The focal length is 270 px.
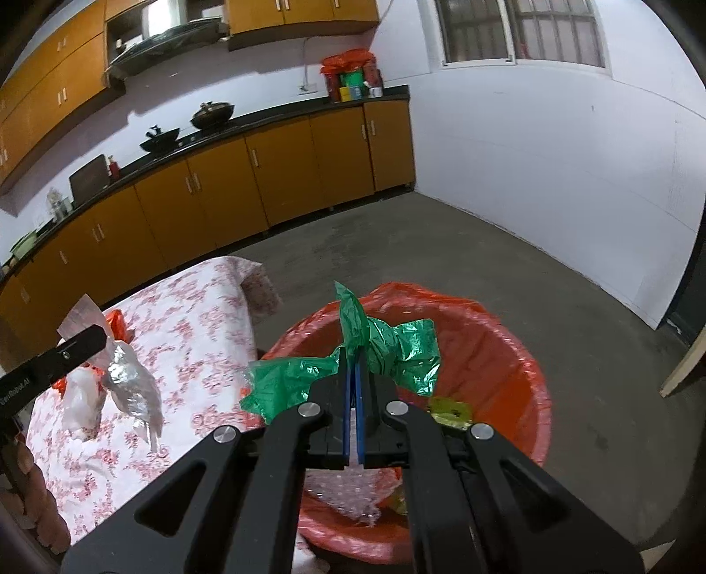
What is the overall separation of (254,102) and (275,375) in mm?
2221

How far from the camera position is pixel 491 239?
1.328 metres

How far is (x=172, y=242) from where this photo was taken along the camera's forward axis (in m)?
1.445

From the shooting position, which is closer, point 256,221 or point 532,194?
point 532,194

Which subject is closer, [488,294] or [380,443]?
[380,443]

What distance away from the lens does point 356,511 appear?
0.184 metres

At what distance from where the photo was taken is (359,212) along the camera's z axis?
1845mm

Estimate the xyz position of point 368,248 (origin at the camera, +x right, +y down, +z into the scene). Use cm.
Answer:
(8.6, -20.6, 143.4)

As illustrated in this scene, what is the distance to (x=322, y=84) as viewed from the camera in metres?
1.765

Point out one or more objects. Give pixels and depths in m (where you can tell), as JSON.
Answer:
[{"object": "red-lined trash bin", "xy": [529, 353]}, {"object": "white wall", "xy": [551, 154], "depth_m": 0.886}, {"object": "crumpled green plastic bag", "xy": [388, 349], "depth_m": 0.128}, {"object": "clear plastic wrapper", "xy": [128, 380]}, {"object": "orange cabinets", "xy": [282, 176], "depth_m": 1.567}, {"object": "concrete floor", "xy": [441, 247], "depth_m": 1.336}]

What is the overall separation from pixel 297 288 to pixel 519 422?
44.77 inches

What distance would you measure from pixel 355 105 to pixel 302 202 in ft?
2.478

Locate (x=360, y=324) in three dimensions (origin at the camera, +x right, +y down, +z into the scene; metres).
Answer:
(0.003, 0.015, 0.112)

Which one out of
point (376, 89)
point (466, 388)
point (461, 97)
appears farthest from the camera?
point (376, 89)

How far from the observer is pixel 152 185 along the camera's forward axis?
1210mm

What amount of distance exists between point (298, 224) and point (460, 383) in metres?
1.691

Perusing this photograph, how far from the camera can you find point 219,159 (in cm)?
133.7

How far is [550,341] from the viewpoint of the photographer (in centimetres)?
75.3
